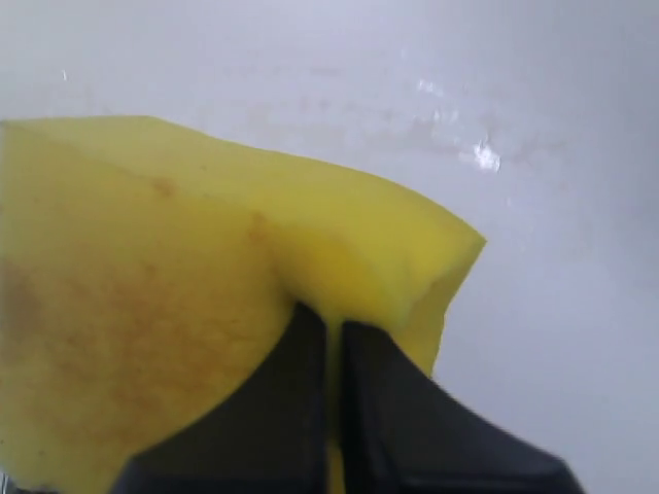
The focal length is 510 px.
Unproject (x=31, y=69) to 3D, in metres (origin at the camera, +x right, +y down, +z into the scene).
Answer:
(-0.152, -0.079, 0.262)

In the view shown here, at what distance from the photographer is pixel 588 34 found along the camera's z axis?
292 mm

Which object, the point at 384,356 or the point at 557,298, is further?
the point at 557,298

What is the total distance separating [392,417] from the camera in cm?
6.8

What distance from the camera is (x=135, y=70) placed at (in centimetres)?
26.6

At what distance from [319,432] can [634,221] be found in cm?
29.9

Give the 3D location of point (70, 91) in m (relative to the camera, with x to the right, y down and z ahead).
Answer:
(-0.133, -0.069, 0.265)

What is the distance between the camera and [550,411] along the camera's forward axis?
1.002 feet

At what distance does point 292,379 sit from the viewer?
0.081 meters

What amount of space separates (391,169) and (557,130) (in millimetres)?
99

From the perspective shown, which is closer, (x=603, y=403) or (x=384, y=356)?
(x=384, y=356)

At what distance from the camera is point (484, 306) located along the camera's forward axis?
0.295m

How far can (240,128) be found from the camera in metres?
0.271

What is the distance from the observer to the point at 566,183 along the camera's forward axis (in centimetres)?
29.5

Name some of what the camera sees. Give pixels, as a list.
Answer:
- sponge [184, 288]

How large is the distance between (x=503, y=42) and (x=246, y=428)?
10.92 inches

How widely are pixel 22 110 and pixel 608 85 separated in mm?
320
